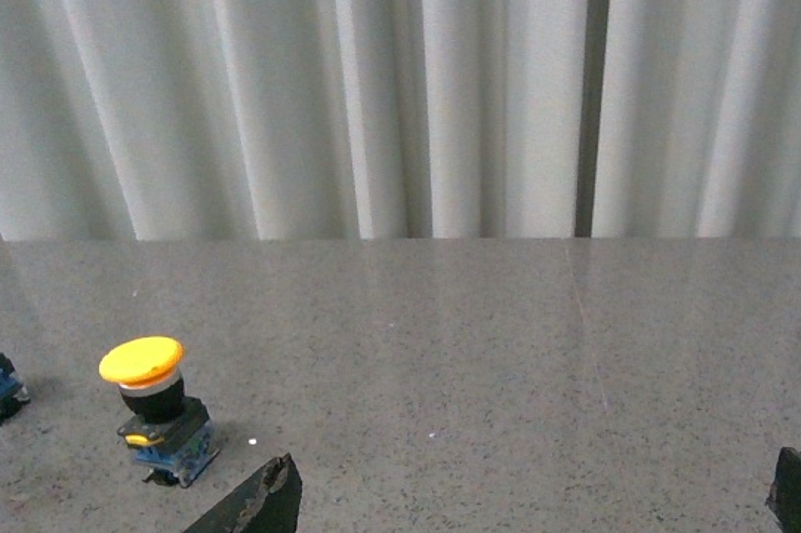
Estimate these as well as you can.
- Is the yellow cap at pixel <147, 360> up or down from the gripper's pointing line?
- The gripper should go down.
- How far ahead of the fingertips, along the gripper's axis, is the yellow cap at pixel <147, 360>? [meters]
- 0.170 m in the pointing direction.
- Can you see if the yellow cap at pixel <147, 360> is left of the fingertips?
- Yes.
